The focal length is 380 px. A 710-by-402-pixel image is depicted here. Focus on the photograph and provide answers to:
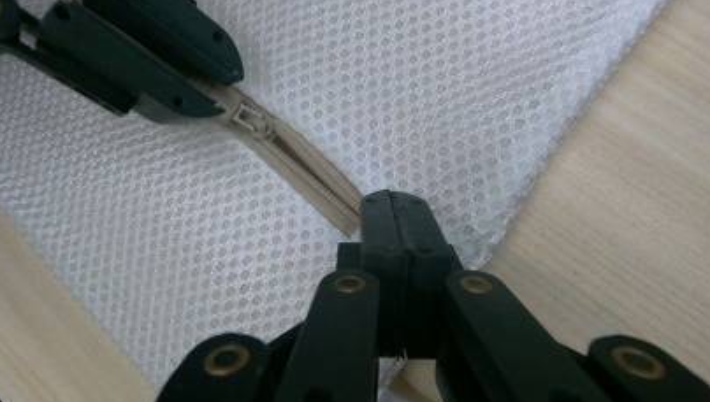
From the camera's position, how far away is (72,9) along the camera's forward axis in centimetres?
7.7

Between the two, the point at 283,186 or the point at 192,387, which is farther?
the point at 283,186

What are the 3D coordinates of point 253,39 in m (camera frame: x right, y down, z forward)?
(-0.034, -0.055, 0.130)

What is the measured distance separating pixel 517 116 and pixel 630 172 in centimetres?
3.4

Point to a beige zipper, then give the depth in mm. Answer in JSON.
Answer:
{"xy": [304, 172], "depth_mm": 118}

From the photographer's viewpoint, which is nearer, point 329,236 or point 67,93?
point 329,236

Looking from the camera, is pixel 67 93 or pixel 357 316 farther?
pixel 67 93

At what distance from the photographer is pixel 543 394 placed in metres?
0.043

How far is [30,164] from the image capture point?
0.139 metres

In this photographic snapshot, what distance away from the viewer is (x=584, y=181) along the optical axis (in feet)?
0.346

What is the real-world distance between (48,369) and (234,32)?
12.9cm

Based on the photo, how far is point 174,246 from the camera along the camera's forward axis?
0.123 m

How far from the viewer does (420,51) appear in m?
0.119

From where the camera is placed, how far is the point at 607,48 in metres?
0.107

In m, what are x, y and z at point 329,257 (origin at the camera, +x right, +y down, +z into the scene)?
(-0.007, 0.016, 0.106)

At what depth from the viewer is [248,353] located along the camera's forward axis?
49mm

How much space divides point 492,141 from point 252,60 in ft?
0.271
